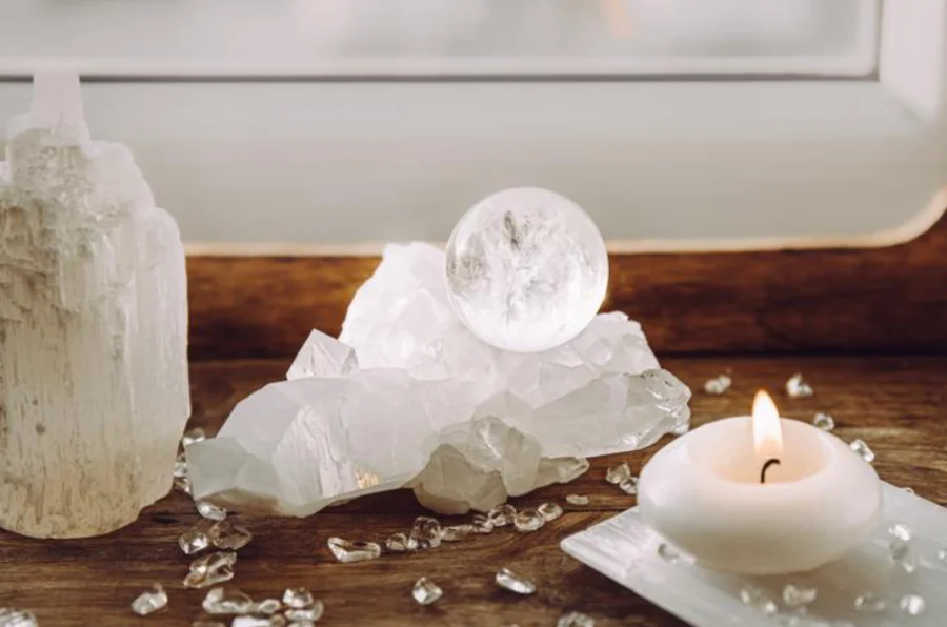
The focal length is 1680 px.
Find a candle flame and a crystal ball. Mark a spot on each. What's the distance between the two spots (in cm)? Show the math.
Candle flame: at (766, 427), depth ≈ 50.0 cm
Crystal ball: at (526, 269), depth ≈ 57.9 cm
Difference in the image plane ≈ 8.5 cm
Depth difference = 57.9 − 50.0 = 7.9 cm
Straight-line distance = √(difference in the image plane² + depth difference²) = √(8.5² + 7.9²) = 11.6 cm
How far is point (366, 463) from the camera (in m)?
0.54
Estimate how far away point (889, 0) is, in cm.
68.9
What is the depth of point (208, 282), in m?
0.69
